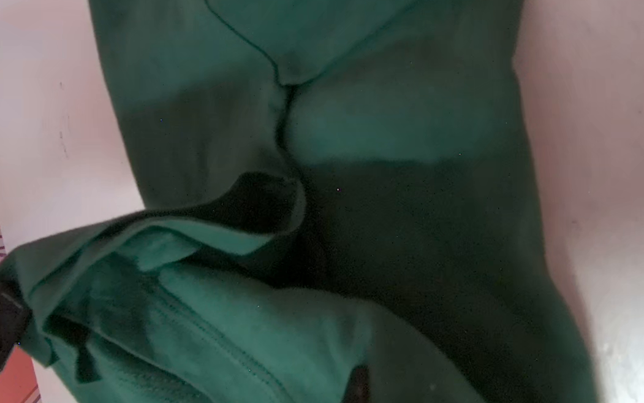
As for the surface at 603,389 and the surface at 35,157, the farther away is the surface at 35,157.
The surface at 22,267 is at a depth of 17.7 centimetres.
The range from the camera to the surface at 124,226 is 15.4 centimetres.
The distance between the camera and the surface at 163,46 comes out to 19.6 centimetres.
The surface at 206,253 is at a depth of 15.9 centimetres.
